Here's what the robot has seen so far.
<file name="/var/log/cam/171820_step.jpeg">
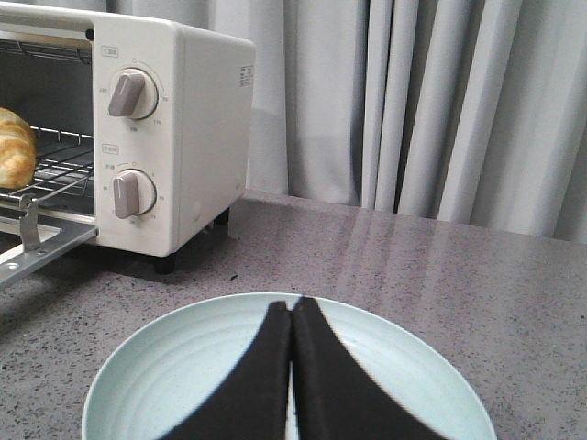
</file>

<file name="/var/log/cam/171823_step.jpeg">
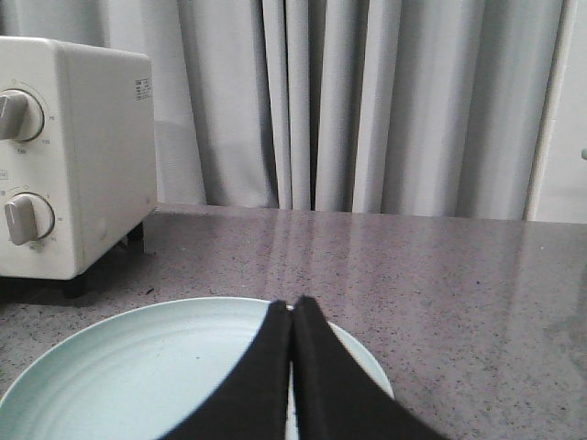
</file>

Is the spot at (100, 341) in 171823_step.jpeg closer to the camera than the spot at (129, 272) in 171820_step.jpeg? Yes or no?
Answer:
Yes.
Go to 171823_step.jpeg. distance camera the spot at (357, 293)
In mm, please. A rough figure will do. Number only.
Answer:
420
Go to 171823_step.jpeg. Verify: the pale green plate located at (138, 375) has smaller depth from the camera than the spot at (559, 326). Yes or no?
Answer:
Yes.
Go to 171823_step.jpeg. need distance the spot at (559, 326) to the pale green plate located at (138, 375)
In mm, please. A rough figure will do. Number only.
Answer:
333
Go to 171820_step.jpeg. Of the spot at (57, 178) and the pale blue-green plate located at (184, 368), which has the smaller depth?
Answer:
pale blue-green plate located at (184, 368)
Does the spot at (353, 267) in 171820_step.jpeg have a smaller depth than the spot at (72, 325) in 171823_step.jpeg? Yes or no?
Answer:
No.
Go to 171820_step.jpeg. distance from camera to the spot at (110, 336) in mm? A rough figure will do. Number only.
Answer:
305
